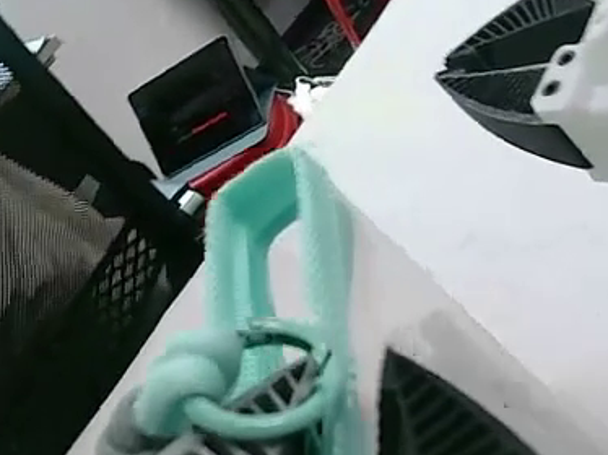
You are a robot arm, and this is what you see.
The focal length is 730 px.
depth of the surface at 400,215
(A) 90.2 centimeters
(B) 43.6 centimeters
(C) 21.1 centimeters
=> B
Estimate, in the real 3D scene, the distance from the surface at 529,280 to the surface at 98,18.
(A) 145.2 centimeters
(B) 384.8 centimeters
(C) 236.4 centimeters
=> C
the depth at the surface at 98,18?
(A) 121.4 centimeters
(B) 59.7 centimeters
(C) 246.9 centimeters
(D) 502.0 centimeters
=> C
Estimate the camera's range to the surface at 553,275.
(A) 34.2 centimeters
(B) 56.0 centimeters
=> A
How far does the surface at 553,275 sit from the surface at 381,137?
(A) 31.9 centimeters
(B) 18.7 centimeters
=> B
